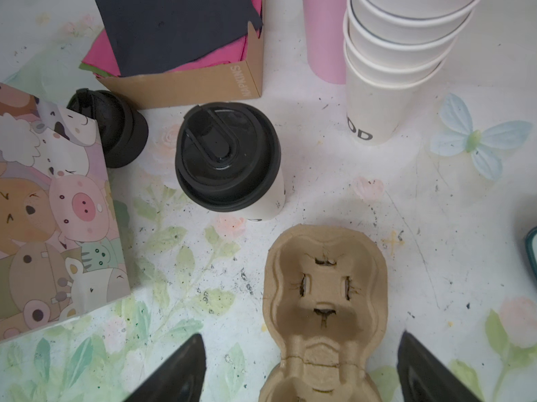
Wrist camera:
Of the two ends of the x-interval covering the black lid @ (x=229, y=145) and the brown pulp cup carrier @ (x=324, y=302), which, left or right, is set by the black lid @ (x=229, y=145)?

left

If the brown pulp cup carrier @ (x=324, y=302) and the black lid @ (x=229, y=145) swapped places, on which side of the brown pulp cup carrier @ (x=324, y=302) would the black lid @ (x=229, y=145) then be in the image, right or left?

right

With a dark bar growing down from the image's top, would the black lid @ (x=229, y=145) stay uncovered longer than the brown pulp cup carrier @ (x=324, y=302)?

no

